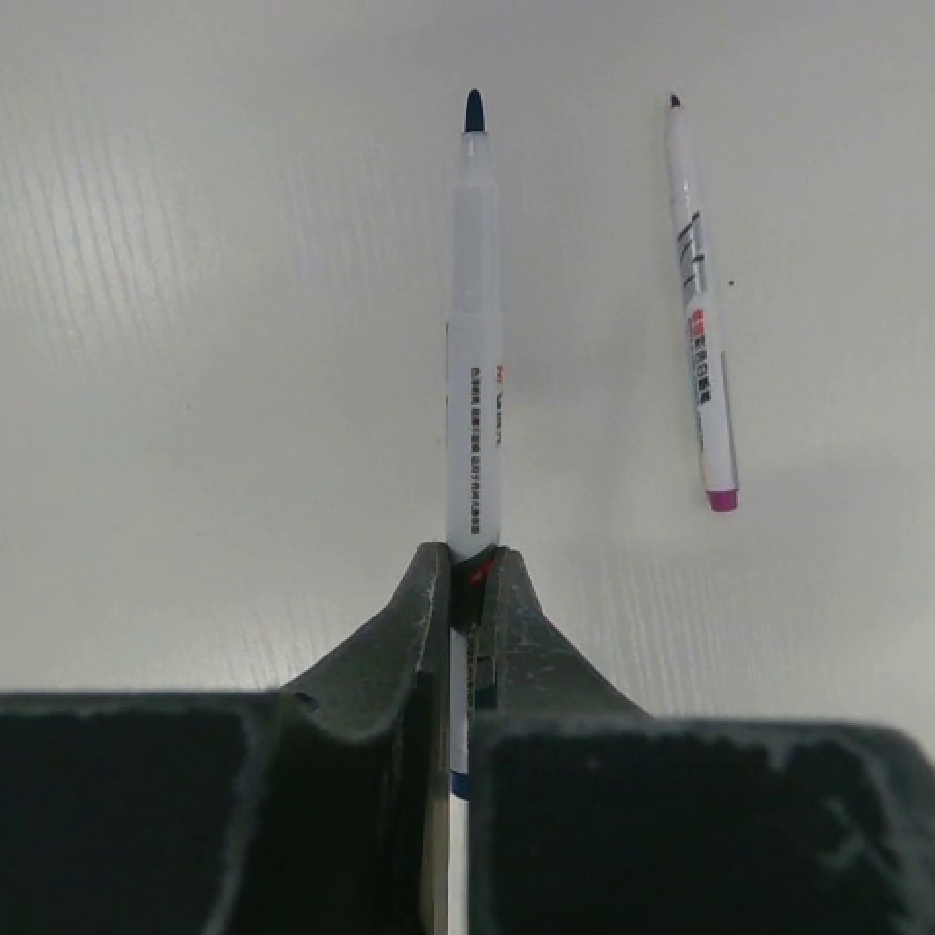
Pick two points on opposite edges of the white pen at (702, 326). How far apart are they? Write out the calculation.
Real span ≈ 13.6 cm
Opposite edges: (675, 96), (724, 512)
Span in pixels = sqrt((724 - 675)^2 + (512 - 96)^2) = 419 px
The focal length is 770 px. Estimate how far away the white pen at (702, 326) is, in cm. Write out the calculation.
Depth = focal length * real span / span in pixels = 770 * 13.6 / 419 = 25.0 cm
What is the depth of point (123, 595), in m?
0.236
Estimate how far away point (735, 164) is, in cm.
24.7
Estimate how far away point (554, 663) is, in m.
0.094
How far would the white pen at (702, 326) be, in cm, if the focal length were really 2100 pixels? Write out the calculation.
Depth = focal length * real span / span in pixels = 2100 * 13.6 / 419 = 68.2 cm
